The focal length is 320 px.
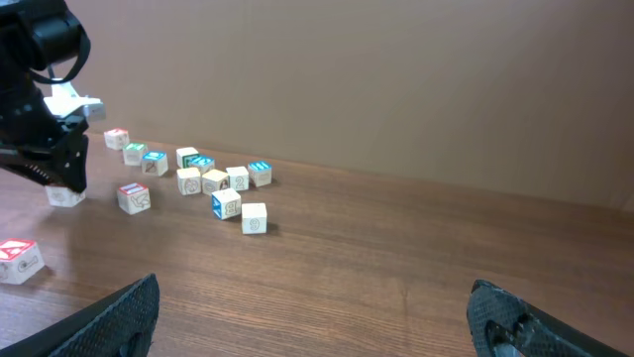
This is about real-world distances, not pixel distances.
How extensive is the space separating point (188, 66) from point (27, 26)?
298mm

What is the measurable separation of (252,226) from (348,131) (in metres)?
0.285

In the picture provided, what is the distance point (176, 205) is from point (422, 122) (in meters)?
0.435

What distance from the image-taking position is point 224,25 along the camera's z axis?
554 millimetres

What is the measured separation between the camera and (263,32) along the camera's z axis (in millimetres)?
551

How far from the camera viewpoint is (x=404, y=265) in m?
0.391

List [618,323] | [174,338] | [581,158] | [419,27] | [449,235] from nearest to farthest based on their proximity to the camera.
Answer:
[174,338]
[618,323]
[449,235]
[419,27]
[581,158]

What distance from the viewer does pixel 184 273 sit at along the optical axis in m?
0.343

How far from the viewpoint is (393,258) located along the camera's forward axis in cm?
40.3

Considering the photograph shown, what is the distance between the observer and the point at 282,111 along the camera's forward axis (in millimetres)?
607

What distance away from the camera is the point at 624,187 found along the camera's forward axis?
583 mm

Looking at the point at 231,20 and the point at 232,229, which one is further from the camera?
the point at 231,20

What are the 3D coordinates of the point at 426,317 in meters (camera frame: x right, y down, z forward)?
(0.114, 0.141, 0.322)

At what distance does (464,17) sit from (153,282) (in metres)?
0.576

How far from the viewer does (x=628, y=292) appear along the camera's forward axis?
391mm

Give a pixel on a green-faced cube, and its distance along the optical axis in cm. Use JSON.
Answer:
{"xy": [135, 153], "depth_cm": 54.3}

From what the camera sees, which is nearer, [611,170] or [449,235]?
[449,235]

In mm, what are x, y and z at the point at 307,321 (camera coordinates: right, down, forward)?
(-6, 136, 304)
